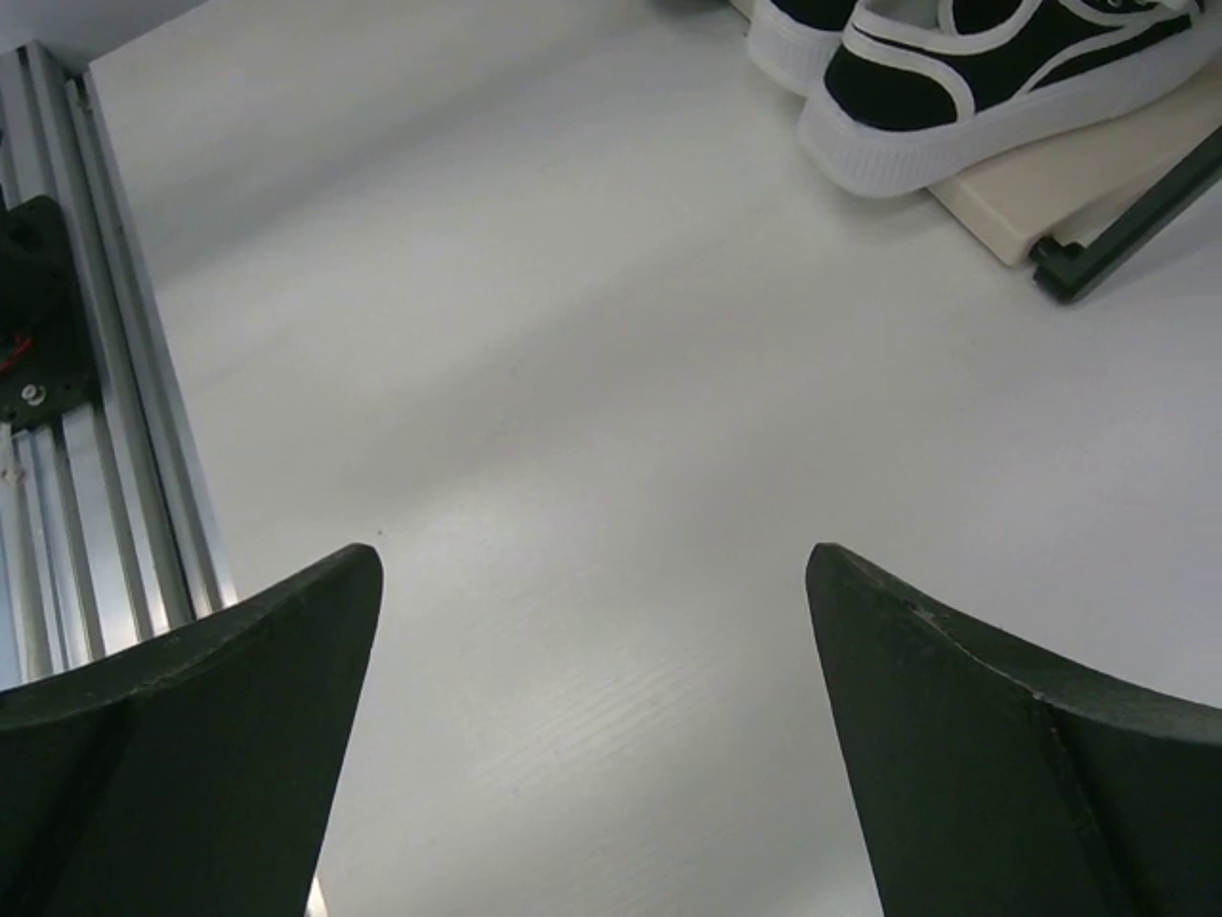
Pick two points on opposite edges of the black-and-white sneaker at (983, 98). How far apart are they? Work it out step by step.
Physical size ≈ 18.5 cm
Edge pixels: (810, 98), (1158, 98)
Apparent size = 1158 - 810 = 348 px
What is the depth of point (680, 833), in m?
0.329
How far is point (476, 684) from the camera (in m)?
0.370
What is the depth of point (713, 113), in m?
0.481
